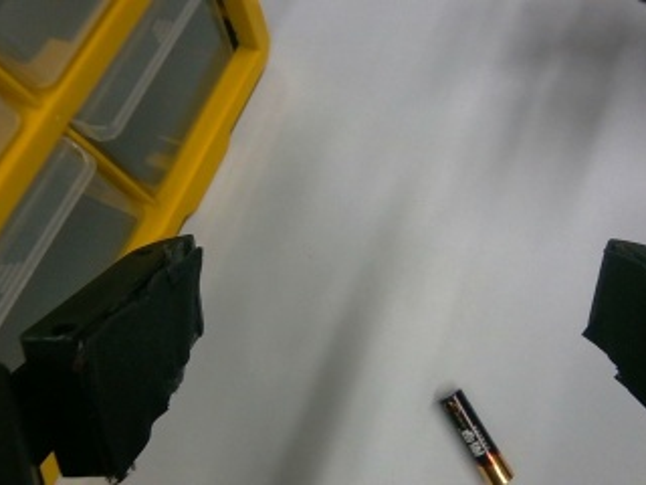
Work out how far the battery at (477, 437) is from the point at (1, 251).
=> Straight line: 22.5 cm.
Distance of the battery at (477, 437) from the lens?
=> It's about 21.6 cm away.
Depth reading at the point at (554, 118)?
=> I'd estimate 28.1 cm.
Distance of the point at (55, 247) from the lens?
=> The camera is 20.9 cm from the point at (55, 247).
Could you estimate how far the point at (640, 409) is from the camera?
=> Its depth is about 22.3 cm.
